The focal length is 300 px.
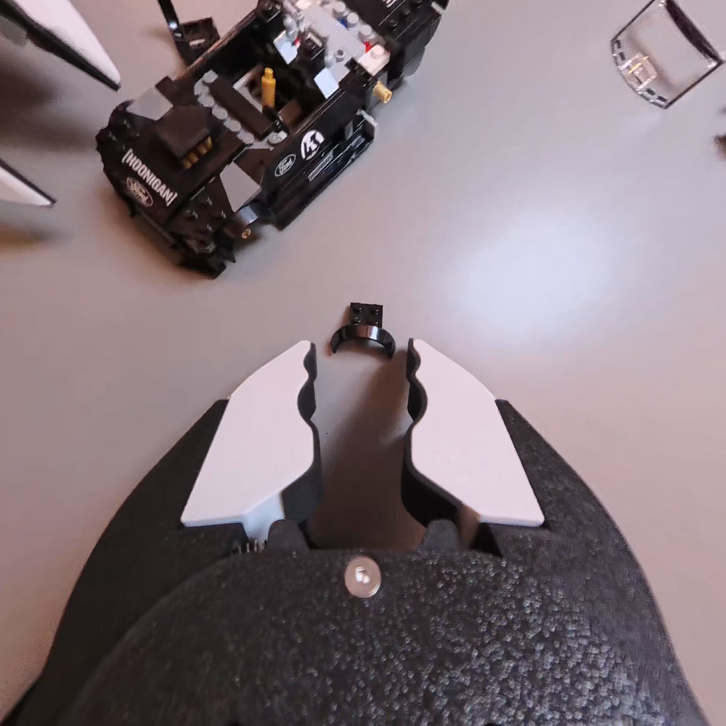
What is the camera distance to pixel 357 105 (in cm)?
13.8

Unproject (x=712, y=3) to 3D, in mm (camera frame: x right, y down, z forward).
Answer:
(193, -199, 168)

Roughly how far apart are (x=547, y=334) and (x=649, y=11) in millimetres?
189

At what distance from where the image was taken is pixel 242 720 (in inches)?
1.44

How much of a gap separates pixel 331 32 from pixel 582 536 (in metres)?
0.20

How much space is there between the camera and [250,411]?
3.48 inches

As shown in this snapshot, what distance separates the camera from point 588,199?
15.8 centimetres

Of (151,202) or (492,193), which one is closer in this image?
(151,202)

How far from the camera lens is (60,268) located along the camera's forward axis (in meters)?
0.15

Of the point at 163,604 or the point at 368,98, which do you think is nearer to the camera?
the point at 163,604

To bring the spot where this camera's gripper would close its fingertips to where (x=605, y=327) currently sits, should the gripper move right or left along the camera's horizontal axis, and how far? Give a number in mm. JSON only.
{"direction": "right", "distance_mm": 122}

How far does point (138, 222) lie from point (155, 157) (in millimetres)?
42

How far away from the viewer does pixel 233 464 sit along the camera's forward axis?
0.239 feet

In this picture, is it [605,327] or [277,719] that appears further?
[605,327]

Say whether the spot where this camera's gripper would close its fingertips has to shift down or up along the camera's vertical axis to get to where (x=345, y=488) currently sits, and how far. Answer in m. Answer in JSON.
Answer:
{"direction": "down", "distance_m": 0.067}

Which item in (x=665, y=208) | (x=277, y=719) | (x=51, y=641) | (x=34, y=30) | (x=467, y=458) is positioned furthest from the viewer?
(x=665, y=208)

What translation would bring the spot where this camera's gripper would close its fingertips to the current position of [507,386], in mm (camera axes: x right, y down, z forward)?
(71, 20, 5)

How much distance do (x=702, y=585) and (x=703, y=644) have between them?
2.5 centimetres

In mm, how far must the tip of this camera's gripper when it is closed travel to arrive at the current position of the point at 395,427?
42

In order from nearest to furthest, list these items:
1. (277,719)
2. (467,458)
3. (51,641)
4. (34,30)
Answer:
(277,719)
(467,458)
(34,30)
(51,641)

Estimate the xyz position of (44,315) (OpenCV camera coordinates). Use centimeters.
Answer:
(-15.4, -2.3, 14.8)

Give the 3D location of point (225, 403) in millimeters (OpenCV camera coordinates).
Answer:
(-41, 12, 91)

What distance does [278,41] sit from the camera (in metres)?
0.13

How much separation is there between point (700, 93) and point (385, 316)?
0.21m

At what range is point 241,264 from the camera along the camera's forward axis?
0.15m

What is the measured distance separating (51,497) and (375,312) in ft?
0.57

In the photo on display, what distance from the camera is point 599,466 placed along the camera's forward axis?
0.15 m
